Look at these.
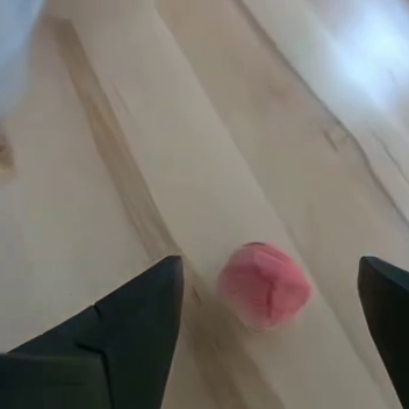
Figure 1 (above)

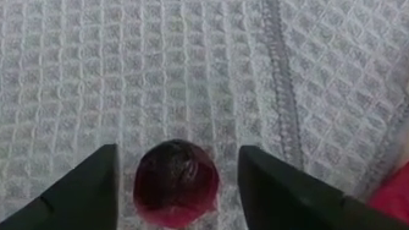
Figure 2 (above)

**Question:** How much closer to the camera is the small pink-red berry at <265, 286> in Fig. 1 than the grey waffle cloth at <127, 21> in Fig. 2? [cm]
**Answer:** 2.0 centimeters

